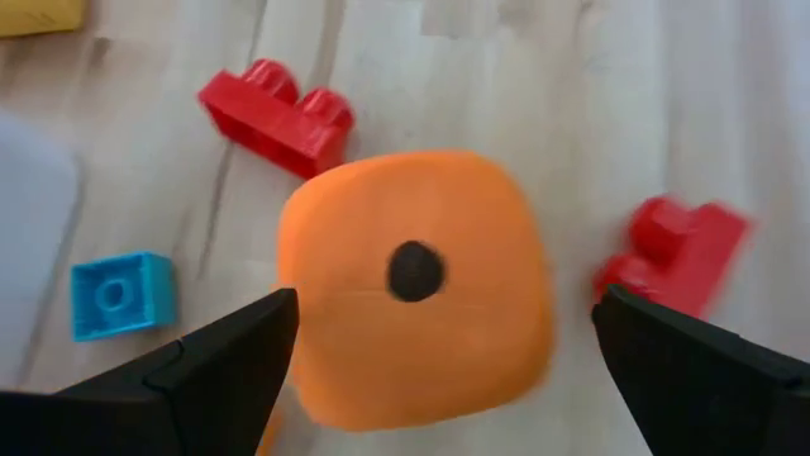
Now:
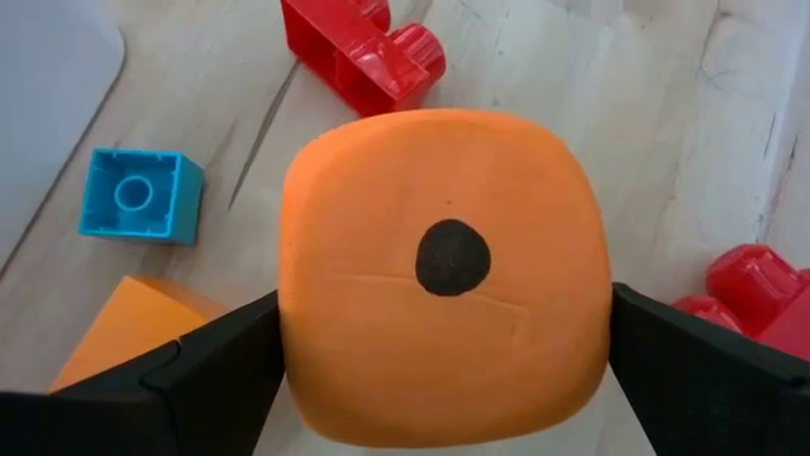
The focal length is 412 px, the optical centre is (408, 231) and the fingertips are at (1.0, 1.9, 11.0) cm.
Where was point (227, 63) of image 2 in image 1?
[170, 163]
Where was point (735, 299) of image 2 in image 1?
[649, 246]
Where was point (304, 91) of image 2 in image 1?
[243, 167]
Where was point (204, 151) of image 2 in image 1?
[166, 242]
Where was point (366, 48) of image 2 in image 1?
[281, 122]
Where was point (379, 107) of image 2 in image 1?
[306, 163]
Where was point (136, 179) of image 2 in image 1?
[112, 283]
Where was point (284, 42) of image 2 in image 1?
[215, 132]
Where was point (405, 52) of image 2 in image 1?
[314, 116]
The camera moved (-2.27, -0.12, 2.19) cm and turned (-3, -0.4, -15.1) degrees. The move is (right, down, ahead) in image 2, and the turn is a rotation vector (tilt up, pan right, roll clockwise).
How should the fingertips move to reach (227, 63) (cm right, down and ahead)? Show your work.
In image 1: (170, 163)
Lens distortion: small
With the camera's turn undone = (170, 163) rotated by (3, 0.4, 15.1) degrees = (199, 81)
Shift in x = 199 - 227 = -28 px
Pixels from centre = 199 - 408 = -209 px
Depth = (focal length * move right - pixels from centre * move ahead) / shift = (412 * (-2.27) - (-209) * 2.19) / (-28) = (-935.24 - (-457.71)) / (-28) = -477.53 / (-28) = 17.1 cm
Right of the camera = (x - centre x) * depth / focal length = (227 - 408) * 17.1 / 412 = -7.5 cm
Down from the camera = (y - centre y) * depth / focal length = (63 - 231) * 17.1 / 412 = -7.0 cm
Offset = (right, down, depth) - fingertips = (-7.5, -7.0, 17.1) - (1.0, 1.9, 11.0) = (-8.5, -8.9, 6.1) cm
Between the fingers? no
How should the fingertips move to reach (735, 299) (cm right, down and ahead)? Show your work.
In image 1: (649, 246)
Lens distortion: small
With the camera's turn undone = (649, 246) rotated by (3, 0.4, 15.1) degrees = (642, 287)
Shift in x = 642 - 735 = -93 px
Pixels from centre = 642 - 408 = 234 px
Depth = (focal length * move right - pixels from centre * move ahead) / shift = (412 * (-2.27) - 234 * 2.19) / (-93) = (-935.24 - 512.46) / (-93) = -1447.7 / (-93) = 15.6 cm
Right of the camera ≈ 12.6 cm
Down from the camera ≈ 2.6 cm
Offset = (right, down, depth) - fingertips = (12.6, 2.6, 15.6) - (1.0, 1.9, 11.0) = (11.6, 0.7, 4.6) cm
Between the fingers? no
